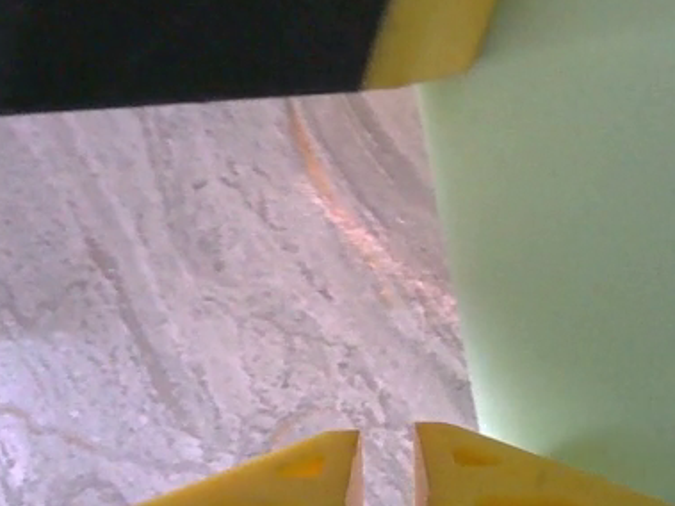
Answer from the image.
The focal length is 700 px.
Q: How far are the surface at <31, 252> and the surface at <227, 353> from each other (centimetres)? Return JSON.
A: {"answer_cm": 5.6}
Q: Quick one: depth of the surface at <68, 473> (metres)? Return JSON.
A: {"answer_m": 0.171}
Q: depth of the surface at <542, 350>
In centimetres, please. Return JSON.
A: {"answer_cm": 10.6}
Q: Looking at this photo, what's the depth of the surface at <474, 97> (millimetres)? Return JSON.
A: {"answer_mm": 103}
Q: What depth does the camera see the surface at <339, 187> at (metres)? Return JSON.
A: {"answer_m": 0.118}
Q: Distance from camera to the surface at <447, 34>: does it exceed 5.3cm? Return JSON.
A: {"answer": true}
